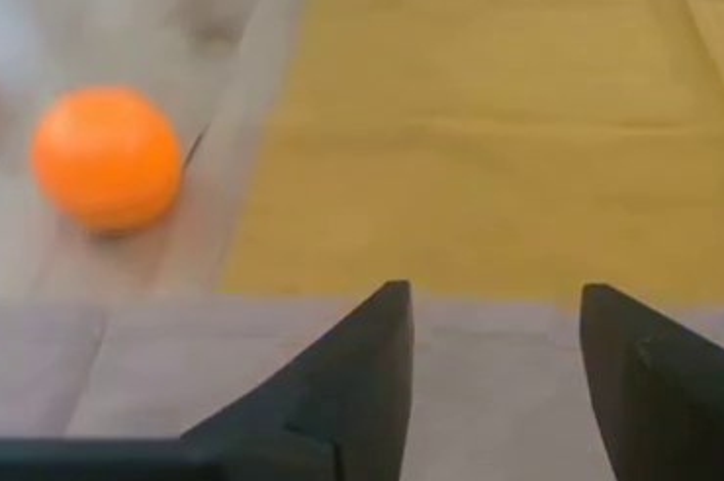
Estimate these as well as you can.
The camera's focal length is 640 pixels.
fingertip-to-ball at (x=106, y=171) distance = 18.0 cm
